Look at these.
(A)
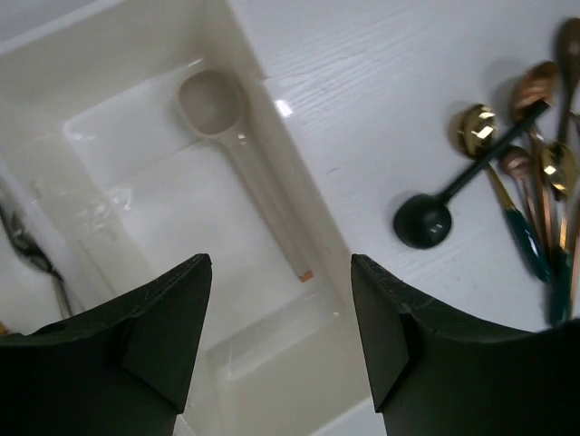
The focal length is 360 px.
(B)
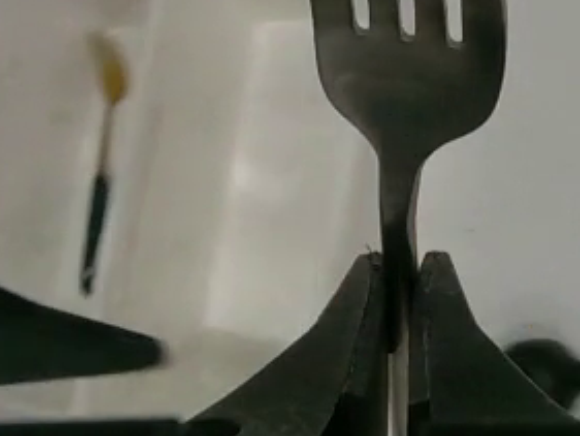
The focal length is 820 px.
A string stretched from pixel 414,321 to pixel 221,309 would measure 0.43 m.
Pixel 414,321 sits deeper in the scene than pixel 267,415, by 0.03 m.
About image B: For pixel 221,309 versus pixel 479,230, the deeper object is pixel 221,309.
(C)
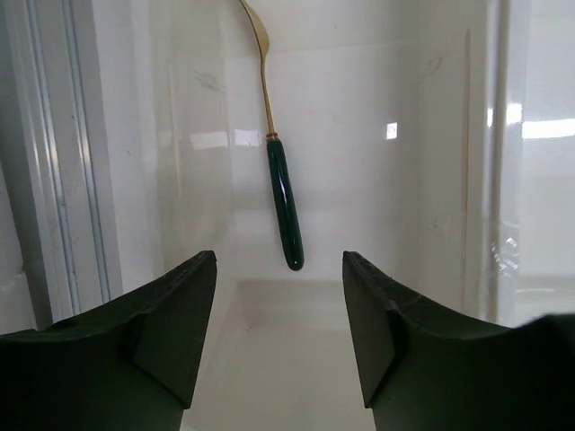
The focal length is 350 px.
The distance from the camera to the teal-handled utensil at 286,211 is 0.22 m.
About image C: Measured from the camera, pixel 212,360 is 0.19 m away.
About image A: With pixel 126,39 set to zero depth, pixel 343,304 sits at 0.11 m.
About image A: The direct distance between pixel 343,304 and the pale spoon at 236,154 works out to 0.15 m.
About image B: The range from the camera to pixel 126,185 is 0.47 m.
